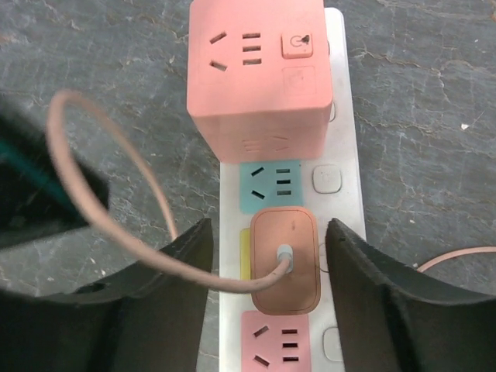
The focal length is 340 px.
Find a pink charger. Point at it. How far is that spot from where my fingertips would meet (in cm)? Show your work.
Where the fingertips would meet: at (269, 225), depth ≈ 15.0 cm
Pink charger: at (259, 71), depth ≈ 13.6 cm
Forward = object depth − fingertip depth = 13.6 − 15.0 = -1.4 cm
Right of the fingertips ≈ -0.4 cm
Down from the fingertips ≈ -6.4 cm
Distance = √(forward² + right² + down²) = √((-1.4)² + (-0.4)² + (-6.4)²) = 6.6 cm
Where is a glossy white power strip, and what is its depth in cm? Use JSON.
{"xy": [330, 203], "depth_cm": 18.1}
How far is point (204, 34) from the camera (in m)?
0.142
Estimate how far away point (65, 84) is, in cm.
24.6
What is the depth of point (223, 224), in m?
0.181
